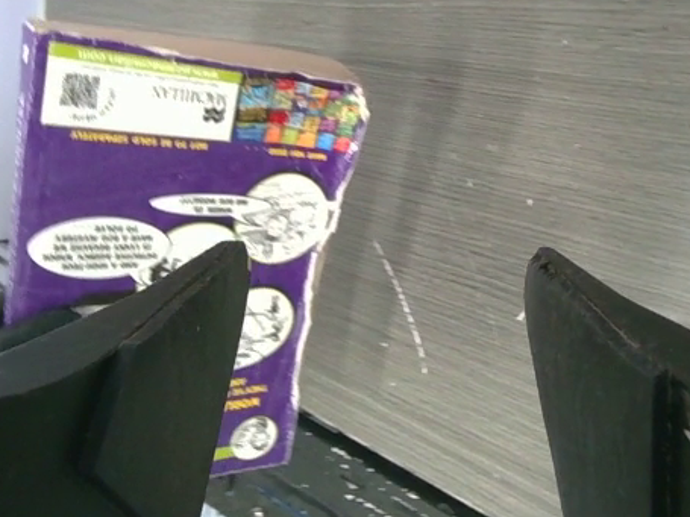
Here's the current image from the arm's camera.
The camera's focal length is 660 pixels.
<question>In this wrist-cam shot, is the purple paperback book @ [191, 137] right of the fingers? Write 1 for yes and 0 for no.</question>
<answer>0</answer>
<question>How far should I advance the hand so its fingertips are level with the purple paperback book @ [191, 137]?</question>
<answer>About 3.6 inches</answer>
